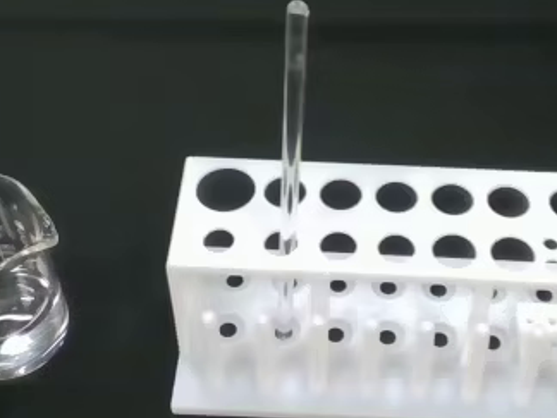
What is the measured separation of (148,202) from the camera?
2.131ft

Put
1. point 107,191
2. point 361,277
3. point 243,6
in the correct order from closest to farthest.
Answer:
point 361,277 < point 107,191 < point 243,6

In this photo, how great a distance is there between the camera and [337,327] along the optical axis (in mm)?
547

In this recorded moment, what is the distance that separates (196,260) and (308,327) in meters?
0.068

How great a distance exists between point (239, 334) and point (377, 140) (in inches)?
7.38

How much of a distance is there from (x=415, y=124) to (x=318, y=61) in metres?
0.088

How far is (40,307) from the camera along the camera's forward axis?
55.4 cm

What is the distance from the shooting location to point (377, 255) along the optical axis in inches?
20.08

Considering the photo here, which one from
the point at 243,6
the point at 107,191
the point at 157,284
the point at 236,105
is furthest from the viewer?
the point at 243,6

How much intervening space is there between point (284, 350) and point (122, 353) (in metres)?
0.096

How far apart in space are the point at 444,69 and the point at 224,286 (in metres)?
0.276

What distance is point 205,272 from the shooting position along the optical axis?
1.681 ft

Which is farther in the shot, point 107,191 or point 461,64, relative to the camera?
point 461,64

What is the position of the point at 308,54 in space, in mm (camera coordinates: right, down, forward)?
(21, -109, 729)

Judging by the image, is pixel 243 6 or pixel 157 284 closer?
pixel 157 284

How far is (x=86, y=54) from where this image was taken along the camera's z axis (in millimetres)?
733

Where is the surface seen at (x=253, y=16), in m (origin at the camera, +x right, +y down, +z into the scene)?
(-0.018, -0.140, 0.754)

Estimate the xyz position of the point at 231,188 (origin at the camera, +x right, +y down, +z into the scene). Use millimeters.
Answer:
(-24, -11, 545)

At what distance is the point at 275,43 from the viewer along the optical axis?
736mm

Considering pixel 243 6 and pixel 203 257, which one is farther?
pixel 243 6

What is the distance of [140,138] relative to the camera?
68.3 centimetres

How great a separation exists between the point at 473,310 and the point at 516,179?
74 millimetres

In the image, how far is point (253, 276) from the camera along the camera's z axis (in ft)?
1.679
